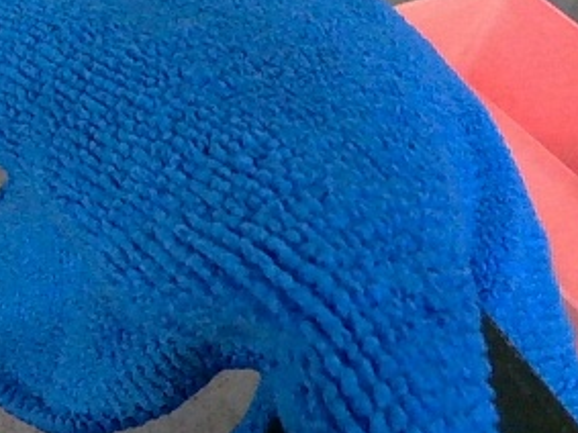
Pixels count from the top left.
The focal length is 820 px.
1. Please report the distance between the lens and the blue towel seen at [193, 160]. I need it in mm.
87 mm.
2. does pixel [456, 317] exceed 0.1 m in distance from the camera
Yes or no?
No.
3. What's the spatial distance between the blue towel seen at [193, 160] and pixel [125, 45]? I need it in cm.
2.6 cm.
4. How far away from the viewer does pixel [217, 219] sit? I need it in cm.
8.1 cm.
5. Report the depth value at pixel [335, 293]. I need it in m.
0.072 m.
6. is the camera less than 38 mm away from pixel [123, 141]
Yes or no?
No.
